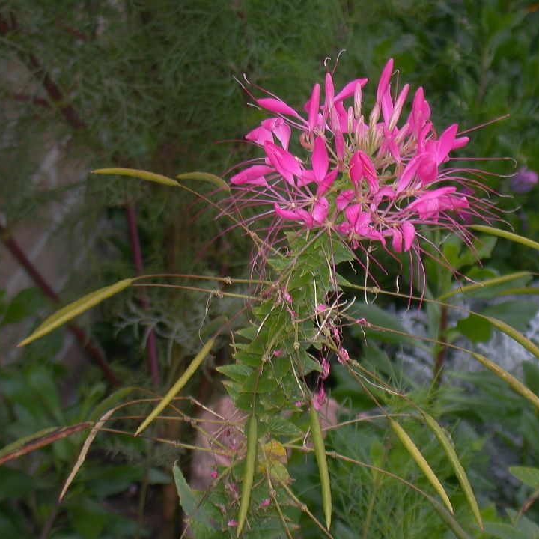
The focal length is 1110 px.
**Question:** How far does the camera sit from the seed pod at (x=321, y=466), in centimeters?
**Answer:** It's roughly 54.3 cm from the lens.

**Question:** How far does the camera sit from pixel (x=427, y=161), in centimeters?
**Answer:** It's roughly 56.1 cm from the lens.

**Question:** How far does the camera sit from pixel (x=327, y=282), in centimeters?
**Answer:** It's roughly 58.3 cm from the lens.

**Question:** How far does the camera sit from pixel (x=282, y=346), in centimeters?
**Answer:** It's roughly 60.1 cm from the lens.

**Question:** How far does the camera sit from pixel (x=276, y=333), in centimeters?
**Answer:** It's roughly 58.6 cm from the lens.

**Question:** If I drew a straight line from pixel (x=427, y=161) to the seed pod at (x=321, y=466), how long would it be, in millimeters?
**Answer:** Around 162 mm, point to point.

